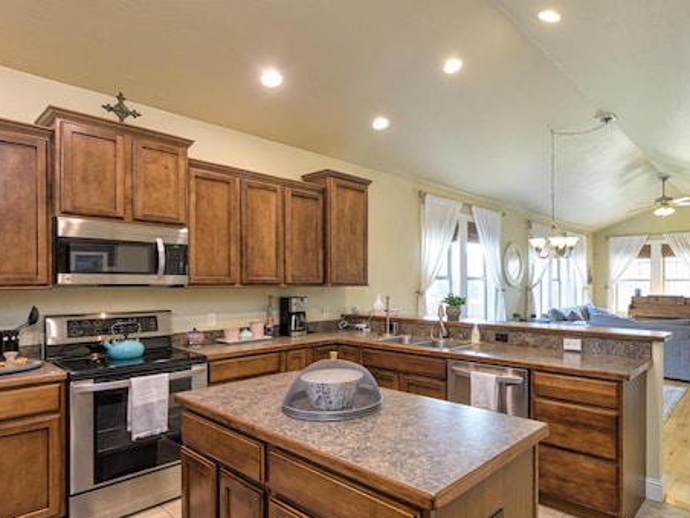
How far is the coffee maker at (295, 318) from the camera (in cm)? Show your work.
Endpoints: (291, 296), (291, 335)
True span ≈ 38.5 cm
Span in the image = 335 - 296 = 39 px
Focal length ≈ 440 px
Distance from the camera = focal length × true span / span in the image = 440 × 38.5 / 39 = 434.4 cm
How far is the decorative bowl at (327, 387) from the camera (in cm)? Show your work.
Endpoints: (300, 377), (362, 377)
True span ≈ 23.5 cm
Span in the image = 362 - 300 = 62 px
Distance from the camera = focal length × true span / span in the image = 440 × 23.5 / 62 = 166.8 cm
